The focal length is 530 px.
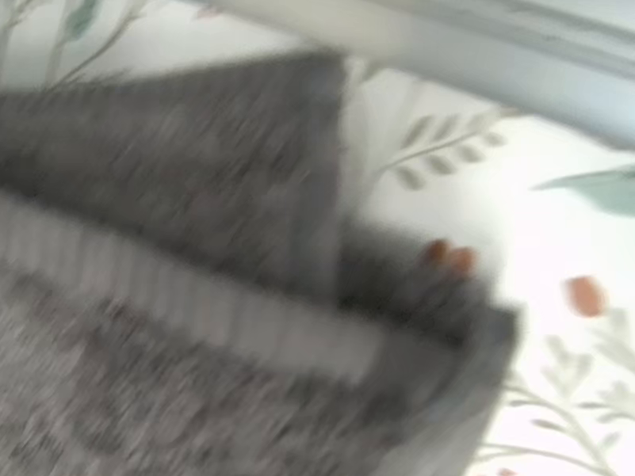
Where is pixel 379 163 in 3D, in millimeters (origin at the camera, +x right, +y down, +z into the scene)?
(13, -17, 147)

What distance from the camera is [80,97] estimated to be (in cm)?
14.9

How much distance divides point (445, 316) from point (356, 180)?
3.9 cm

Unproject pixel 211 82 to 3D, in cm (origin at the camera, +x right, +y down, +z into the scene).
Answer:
(-2.9, -3.9, 14.5)

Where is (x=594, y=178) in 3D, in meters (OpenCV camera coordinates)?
(0.057, -0.011, 0.142)

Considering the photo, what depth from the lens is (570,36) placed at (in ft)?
0.465

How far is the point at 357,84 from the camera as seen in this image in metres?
0.145

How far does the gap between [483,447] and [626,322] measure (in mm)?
42

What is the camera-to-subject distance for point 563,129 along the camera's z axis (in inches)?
5.57

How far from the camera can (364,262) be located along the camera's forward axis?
15.1cm

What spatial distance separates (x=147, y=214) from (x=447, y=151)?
3.03 inches

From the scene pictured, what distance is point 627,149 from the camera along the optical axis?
14.1 centimetres

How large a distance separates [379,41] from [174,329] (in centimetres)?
8.4

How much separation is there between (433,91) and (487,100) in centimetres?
1.2

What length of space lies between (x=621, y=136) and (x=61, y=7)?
14.5 cm

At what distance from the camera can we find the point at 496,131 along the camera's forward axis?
14.3cm

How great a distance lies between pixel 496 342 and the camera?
5.61 inches

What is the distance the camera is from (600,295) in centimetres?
14.5
